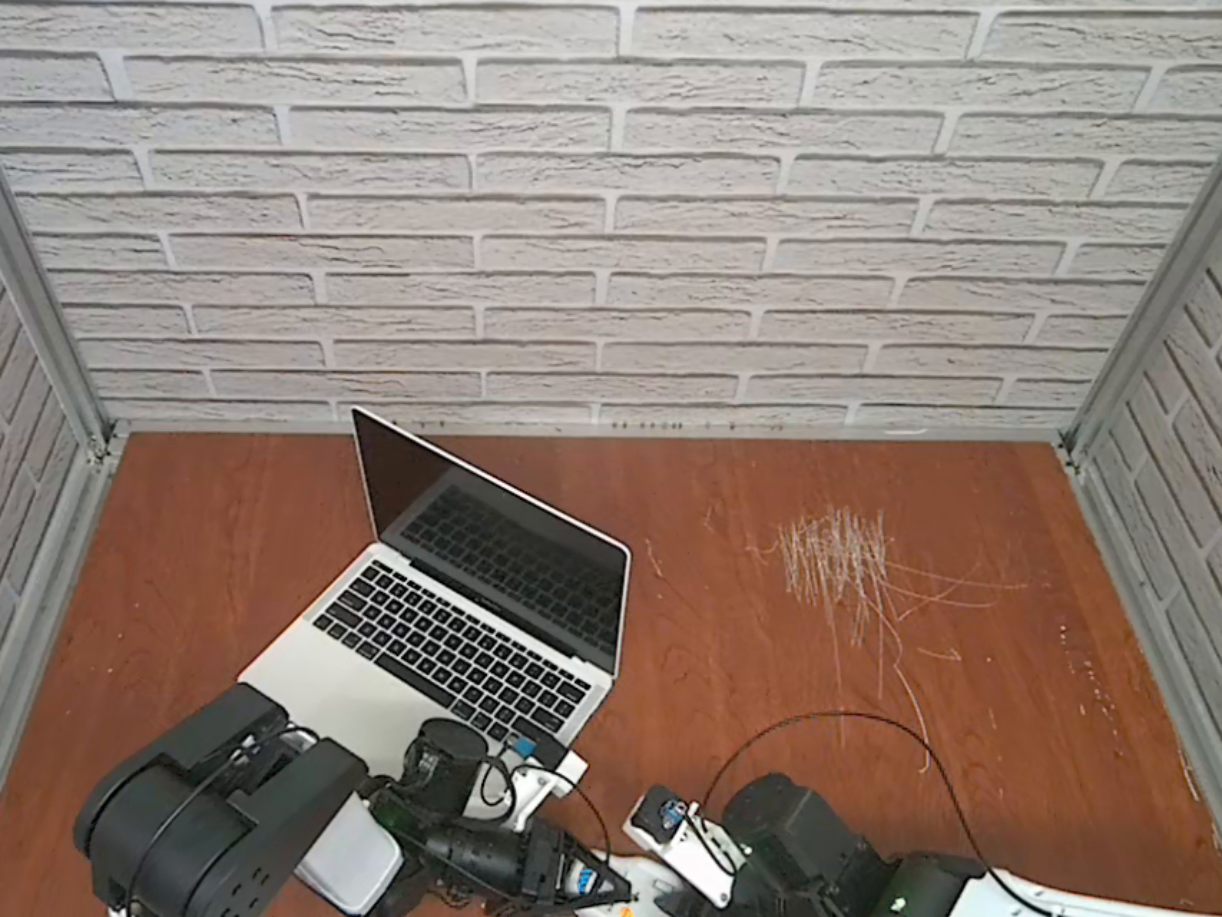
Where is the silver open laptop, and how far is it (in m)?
(479, 601), 1.067 m
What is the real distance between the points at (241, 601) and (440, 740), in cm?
36.8
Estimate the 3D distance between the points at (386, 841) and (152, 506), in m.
0.60
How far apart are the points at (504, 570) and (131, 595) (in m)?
0.39
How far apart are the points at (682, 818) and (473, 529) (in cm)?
46.3
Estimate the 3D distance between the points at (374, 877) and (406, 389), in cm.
66.1
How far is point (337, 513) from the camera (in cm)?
115.7
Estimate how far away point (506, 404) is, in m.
1.25
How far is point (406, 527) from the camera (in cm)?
112.7
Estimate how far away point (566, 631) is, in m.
1.04
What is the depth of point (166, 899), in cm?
50.2
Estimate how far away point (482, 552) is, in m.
1.11
